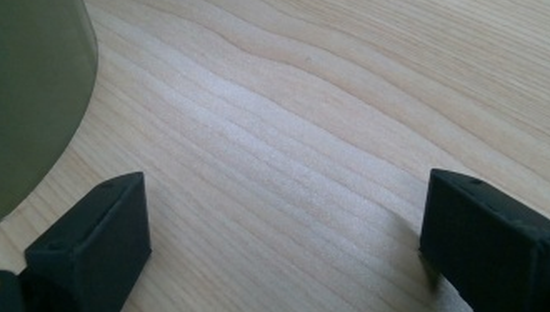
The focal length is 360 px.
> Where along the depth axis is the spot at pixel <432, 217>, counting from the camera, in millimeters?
About 85 mm
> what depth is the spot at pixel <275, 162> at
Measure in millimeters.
About 116 mm
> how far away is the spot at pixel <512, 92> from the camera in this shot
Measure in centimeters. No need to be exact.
About 13 cm
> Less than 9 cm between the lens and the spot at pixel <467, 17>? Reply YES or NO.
NO
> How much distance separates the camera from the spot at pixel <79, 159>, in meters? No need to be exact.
About 0.11 m
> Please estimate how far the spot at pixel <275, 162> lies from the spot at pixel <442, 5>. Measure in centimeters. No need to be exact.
About 11 cm
